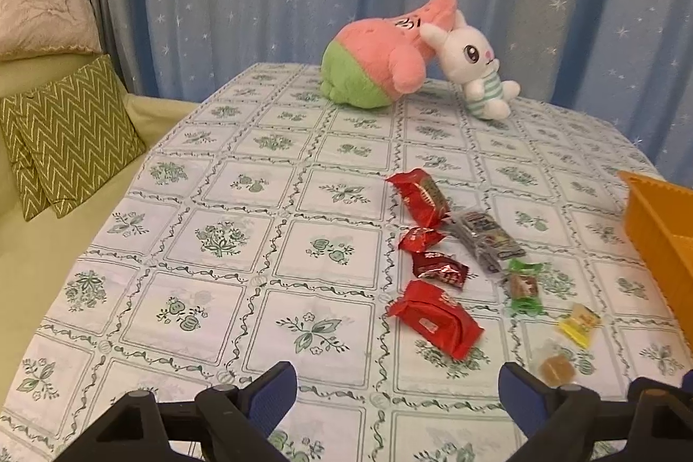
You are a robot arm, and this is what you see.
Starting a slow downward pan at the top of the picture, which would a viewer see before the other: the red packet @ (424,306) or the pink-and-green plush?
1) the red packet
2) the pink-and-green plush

2

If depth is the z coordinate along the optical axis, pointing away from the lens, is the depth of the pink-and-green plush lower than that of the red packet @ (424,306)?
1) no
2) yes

1

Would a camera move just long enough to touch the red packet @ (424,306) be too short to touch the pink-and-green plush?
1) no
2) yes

2

